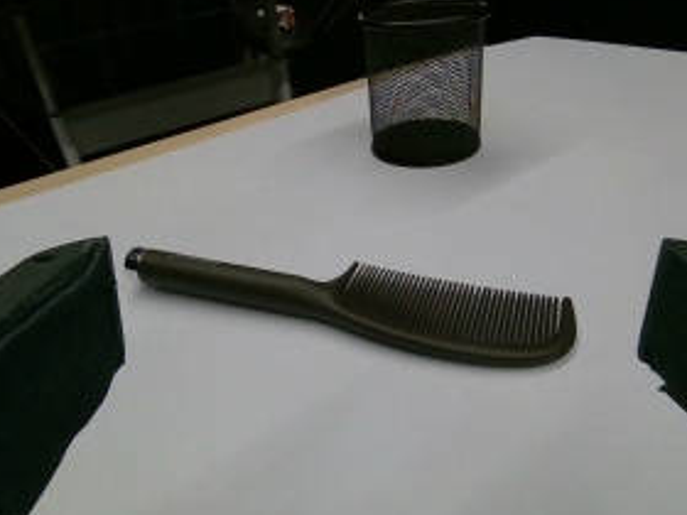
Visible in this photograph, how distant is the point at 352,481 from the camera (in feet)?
0.582

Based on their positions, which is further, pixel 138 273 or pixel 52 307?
pixel 138 273

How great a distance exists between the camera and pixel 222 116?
188.0 centimetres

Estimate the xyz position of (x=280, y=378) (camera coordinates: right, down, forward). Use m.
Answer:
(-0.026, 0.050, 0.219)

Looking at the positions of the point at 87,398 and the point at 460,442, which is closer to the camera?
the point at 87,398

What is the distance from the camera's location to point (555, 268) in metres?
0.267

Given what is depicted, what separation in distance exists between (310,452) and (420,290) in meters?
0.097

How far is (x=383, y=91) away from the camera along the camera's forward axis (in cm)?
36.5

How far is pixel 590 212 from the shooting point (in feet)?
1.020

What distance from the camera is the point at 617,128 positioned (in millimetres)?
412

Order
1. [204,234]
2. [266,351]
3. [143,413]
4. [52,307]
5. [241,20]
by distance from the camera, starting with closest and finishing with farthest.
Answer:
[52,307] < [143,413] < [266,351] < [204,234] < [241,20]

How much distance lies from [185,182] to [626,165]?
0.310m

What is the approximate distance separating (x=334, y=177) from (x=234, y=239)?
9.6 centimetres

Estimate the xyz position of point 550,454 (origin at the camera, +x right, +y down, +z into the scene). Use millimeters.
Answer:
(70, 67, 179)

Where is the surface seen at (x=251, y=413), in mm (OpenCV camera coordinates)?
(-35, 60, 206)

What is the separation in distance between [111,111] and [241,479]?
5.628 feet

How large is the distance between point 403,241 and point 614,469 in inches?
6.27

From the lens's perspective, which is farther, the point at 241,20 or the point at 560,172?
the point at 241,20

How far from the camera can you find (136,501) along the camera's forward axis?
0.177 metres

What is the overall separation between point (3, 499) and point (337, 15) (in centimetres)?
70.8

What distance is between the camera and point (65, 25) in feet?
5.754

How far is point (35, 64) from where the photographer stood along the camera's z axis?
1407mm

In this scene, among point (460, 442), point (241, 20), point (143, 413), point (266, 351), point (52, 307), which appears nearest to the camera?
point (52, 307)
